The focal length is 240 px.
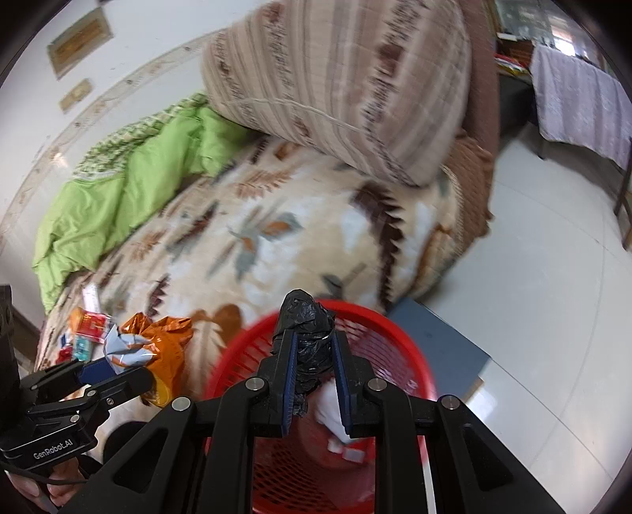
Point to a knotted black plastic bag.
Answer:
(305, 339)

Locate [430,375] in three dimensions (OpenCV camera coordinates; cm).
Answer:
(9.1, 7.9, 15.8)

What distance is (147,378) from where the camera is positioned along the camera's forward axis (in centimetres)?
12.1

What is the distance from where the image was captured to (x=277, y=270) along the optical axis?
29.8 cm

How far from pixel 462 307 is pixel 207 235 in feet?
2.215

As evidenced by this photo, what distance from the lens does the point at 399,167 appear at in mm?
274

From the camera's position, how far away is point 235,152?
2.197ft

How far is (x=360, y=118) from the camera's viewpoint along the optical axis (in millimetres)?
242

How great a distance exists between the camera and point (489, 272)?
2.050 ft

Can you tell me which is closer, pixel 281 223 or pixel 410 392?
pixel 410 392

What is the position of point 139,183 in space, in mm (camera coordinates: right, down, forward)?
(-580, -301, 626)

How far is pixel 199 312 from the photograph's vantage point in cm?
28.9

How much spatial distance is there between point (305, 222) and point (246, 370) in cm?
21.1

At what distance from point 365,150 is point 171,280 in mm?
363

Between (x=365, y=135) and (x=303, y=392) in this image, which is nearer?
(x=303, y=392)

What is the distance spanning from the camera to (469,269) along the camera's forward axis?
0.660m

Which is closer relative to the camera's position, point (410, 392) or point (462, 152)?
point (410, 392)

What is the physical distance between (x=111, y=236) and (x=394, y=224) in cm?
85.3
